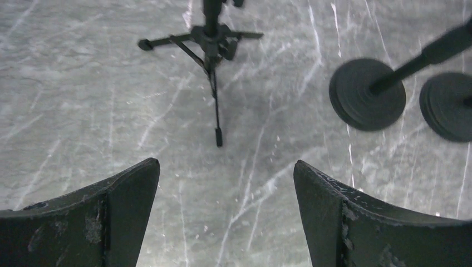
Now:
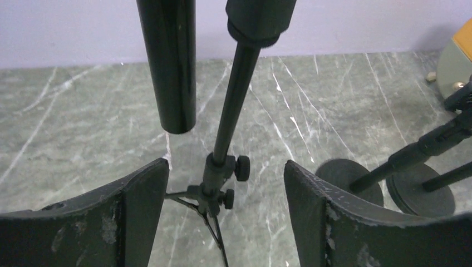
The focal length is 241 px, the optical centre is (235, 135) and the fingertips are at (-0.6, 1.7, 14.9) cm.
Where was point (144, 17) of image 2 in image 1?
out of view
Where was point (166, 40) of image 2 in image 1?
out of view
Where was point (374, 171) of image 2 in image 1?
[403, 66]
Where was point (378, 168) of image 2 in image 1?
[408, 63]
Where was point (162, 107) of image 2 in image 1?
out of view
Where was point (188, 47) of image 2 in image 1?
out of view
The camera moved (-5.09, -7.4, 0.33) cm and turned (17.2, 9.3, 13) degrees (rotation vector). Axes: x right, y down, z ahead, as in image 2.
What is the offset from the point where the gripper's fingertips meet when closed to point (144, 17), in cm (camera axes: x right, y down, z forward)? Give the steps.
Match in image 1: out of view, so can't triangulate
Depth by eye ≈ 14.6 cm
Right of the camera = (x - centre x) × depth / focal length = (144 - 235) × 14.6 / 241 = -5.5 cm
Down from the camera = (y - centre y) × depth / focal length = (17 - 135) × 14.6 / 241 = -7.1 cm
From the fingertips = (right, down, depth) - fingertips = (-5.5, -7.1, 14.6) - (-0.6, 1.7, 14.9) = (-4.9, -8.8, -0.3) cm
Would closing now pinch that exact spot? no
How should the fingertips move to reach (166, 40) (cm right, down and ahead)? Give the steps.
Match in image 1: out of view, so can't triangulate
Depth by eye ≈ 15.5 cm
Right of the camera = (x - centre x) × depth / focal length = (166 - 235) × 15.5 / 241 = -4.4 cm
Down from the camera = (y - centre y) × depth / focal length = (40 - 135) × 15.5 / 241 = -6.1 cm
From the fingertips = (right, down, depth) - fingertips = (-4.4, -6.1, 15.5) - (-0.6, 1.7, 14.9) = (-3.8, -7.8, 0.6) cm
Would closing now pinch that exact spot? no
